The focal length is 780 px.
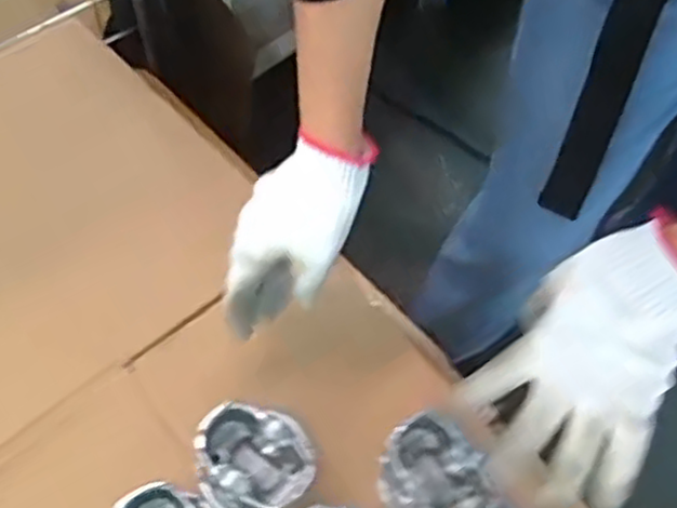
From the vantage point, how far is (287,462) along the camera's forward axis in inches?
22.01

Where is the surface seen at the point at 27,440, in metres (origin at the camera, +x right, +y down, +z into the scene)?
(-0.234, 0.141, 0.594)

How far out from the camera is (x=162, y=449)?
0.65 metres

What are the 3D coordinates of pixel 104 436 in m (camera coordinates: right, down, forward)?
(-0.187, 0.146, 0.630)

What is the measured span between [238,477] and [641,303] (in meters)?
0.28

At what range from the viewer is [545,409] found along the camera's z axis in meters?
0.47

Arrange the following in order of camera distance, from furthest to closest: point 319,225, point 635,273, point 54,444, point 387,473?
point 54,444
point 387,473
point 319,225
point 635,273

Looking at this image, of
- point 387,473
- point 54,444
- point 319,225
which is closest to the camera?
point 319,225

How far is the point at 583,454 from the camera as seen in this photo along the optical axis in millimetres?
464

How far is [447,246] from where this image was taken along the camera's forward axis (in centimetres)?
78.7

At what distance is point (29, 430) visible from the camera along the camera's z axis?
597 mm

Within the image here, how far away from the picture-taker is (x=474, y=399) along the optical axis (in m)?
0.49

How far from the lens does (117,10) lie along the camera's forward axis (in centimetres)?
86.8

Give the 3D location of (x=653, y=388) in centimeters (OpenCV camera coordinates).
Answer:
(18.7, 8.0, 45.9)

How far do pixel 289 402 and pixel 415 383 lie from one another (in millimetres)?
104

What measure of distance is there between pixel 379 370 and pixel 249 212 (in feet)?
0.62

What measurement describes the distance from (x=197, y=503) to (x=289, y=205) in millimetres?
216

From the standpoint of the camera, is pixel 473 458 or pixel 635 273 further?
pixel 473 458

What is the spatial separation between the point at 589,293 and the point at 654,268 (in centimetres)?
4.0

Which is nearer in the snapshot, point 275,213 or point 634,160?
point 275,213

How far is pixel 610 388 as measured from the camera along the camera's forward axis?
0.46 metres

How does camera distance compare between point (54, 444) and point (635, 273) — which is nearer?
point (635, 273)

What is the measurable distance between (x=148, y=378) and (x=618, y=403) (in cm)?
34.6
